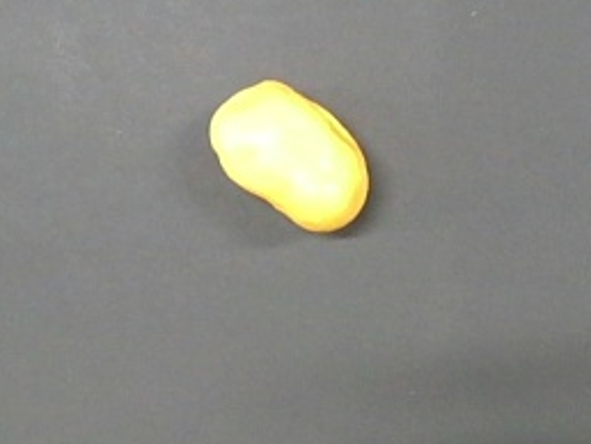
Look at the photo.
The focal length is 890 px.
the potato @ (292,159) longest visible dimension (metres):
0.091
